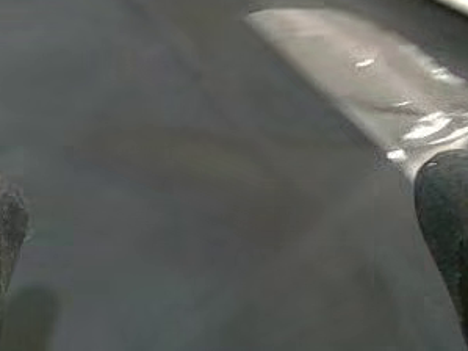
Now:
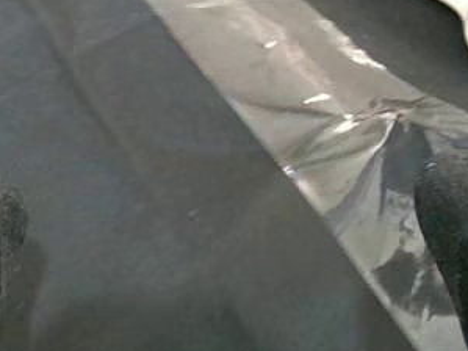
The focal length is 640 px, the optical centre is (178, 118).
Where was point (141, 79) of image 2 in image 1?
[265, 91]
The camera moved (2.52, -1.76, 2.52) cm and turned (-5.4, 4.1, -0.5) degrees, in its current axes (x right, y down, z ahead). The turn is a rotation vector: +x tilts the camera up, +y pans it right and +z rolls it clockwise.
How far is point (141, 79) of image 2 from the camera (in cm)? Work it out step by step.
Match in image 1: (265, 91)
Lens distortion: small
Without the rotation = (265, 91) rotated by (5.4, -4.1, 0.5) degrees = (220, 31)
Disparity in x = 220 - 141 = 79 px
Pixels from centre = 220 - 178 = 42 px
Depth = (focal length * move right - pixels from centre * move ahead) / disparity = (640 * 2.52 - 42 * 2.52) / 79 = (1612.8 - 105.84) / 79 = 1506.96 / 79 = 19.1 cm
